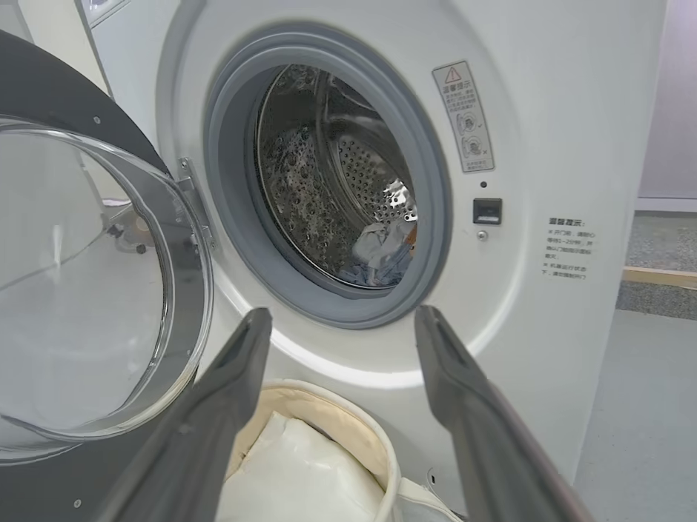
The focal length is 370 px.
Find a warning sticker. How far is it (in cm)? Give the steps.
Location: (451, 76)
Endpoints: (449, 65), (482, 170)
Apparent span = sqrt((482 - 449)**2 + (170 - 65)**2) = 110 px
Real span ~ 7.6 cm
Distance from the camera = focal length * real span / apparent span = 370 * 7.6 / 110 = 25.6 cm
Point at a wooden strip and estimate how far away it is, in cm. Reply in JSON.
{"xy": [692, 280], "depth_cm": 68.4}
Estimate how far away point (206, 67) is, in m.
0.371
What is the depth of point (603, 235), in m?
0.231
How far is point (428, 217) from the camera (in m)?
0.306
